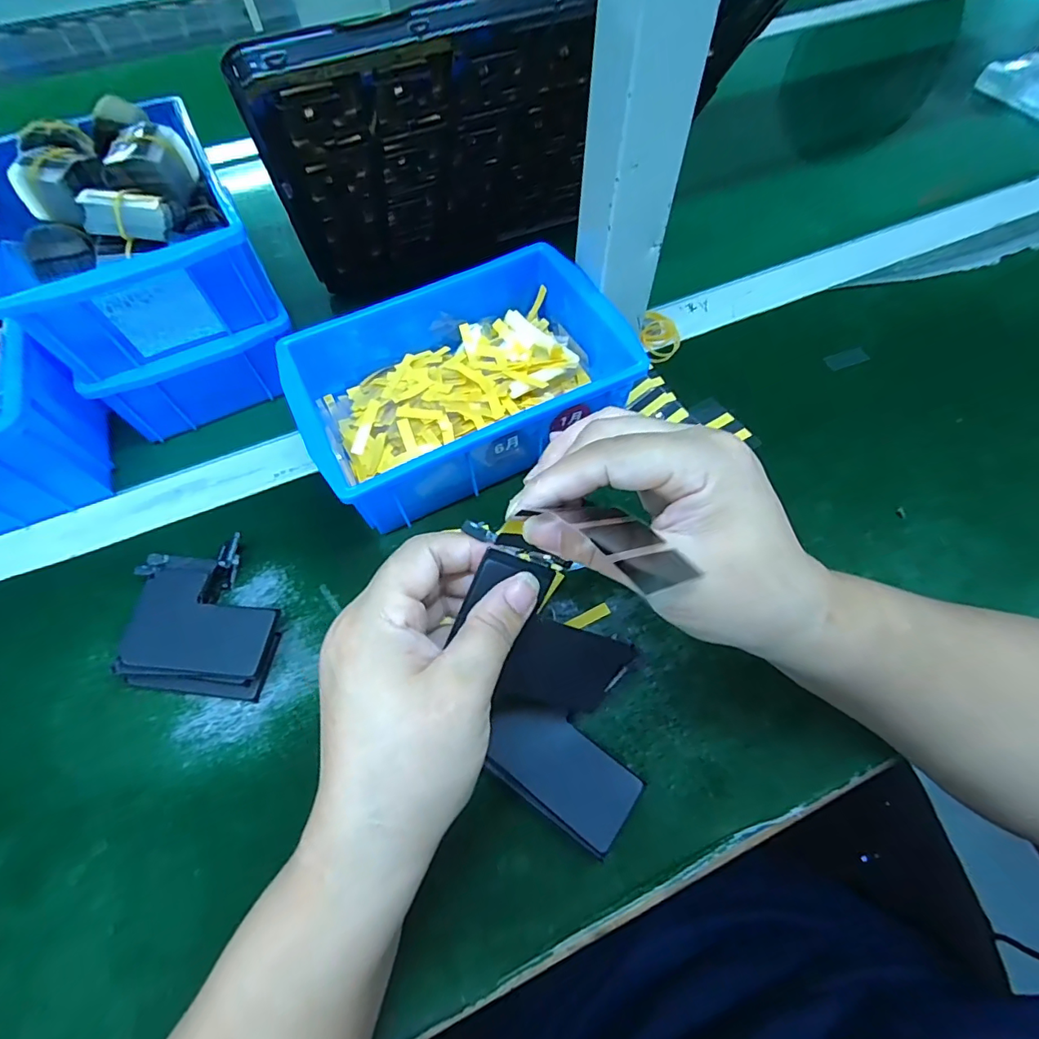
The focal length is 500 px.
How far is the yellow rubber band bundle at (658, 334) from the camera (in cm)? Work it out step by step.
Edge pixels: (655, 311), (655, 364)
Physical size ≈ 4.1 cm
Size in pixels = 364 - 311 = 53 px
Distance = focal length * physical size / size in pixels = 500 * 4.1 / 53 = 38.7 cm
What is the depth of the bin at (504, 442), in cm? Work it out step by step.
Edge pixels: (309, 455), (623, 315)
Physical size ≈ 22.6 cm
Size in pixels = sqrt((623 - 309)^2 + (455 - 315)^2) = 344 px
Distance = focal length * physical size / size in pixels = 500 * 22.6 / 344 = 32.8 cm
